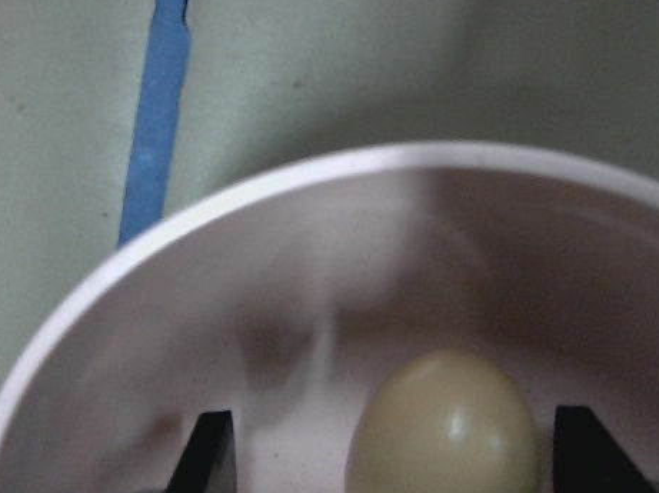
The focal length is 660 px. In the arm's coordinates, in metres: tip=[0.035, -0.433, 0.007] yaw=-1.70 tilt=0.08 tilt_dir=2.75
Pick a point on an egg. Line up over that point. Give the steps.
Egg: pixel (442, 469)
Spot straight below the gripper: (391, 438)
Gap right in the image ≈ 0.009 m
Gap up in the image ≈ 0.009 m, ignoring height (the point only appears below the landing spot because of the viewpoint)
Image right, in the arm's axes = (cos(yaw), sin(yaw)) = (cos(-1.70), sin(-1.70)) = (-0.129, -0.992)
Image up, in the arm's axes = (-sin(yaw), cos(yaw)) = (0.992, -0.129)
Move = gap right * image right + gap up * image up = 0.009 * (-0.129, -0.992) + 0.009 * (0.992, -0.129) = (0.008, -0.010) m
Target = tip + move = (0.035, -0.433) + (0.008, -0.010) = (0.043, -0.443) m
Length of the move = sqrt(0.008^2 + (-0.010)^2) = 0.013 m
Already lined up (within 0.02 m)? 0.013 < 0.02, so yes
